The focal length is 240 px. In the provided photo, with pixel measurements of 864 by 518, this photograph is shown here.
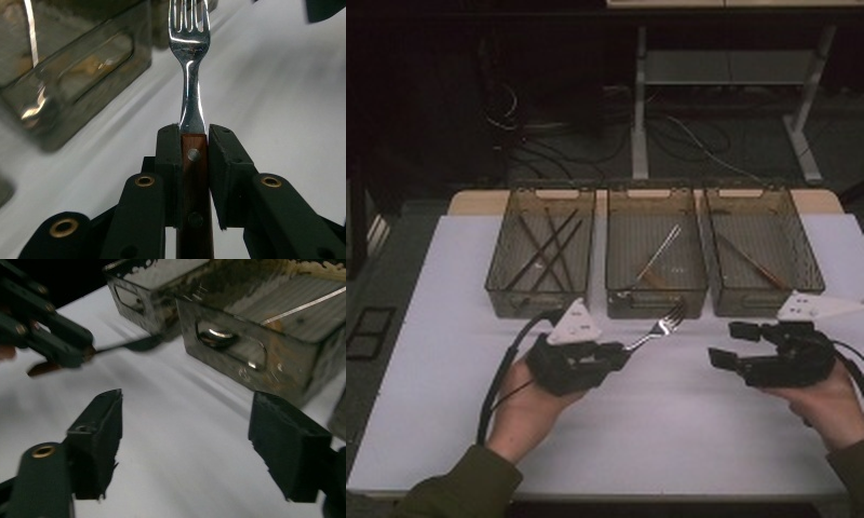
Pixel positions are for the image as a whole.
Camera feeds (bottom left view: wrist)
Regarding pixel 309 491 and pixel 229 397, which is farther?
pixel 229 397

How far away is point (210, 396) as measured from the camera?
241mm

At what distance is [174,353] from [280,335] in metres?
0.153

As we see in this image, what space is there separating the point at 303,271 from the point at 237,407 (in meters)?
0.288

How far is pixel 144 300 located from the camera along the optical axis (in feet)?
0.960

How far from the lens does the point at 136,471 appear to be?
201 millimetres

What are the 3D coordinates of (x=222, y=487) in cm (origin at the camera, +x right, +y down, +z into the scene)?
(3.7, 7.5, 17.8)

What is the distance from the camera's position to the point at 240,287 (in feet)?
1.049

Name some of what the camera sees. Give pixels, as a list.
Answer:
- fork (123, 345)

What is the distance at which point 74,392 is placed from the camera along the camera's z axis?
0.955 feet

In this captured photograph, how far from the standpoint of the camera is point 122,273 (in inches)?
15.26

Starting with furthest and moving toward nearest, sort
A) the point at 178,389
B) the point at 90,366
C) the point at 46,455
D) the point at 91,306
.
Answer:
the point at 91,306, the point at 90,366, the point at 178,389, the point at 46,455

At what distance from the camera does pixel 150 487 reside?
18.9 cm

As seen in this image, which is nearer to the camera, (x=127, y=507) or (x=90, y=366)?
(x=127, y=507)

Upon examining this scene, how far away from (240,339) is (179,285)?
9.9 centimetres

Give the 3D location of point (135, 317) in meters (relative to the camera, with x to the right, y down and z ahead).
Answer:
(-0.057, -0.108, 0.356)

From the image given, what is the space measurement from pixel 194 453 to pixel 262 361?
0.130 m

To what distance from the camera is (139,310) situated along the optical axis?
1.098ft
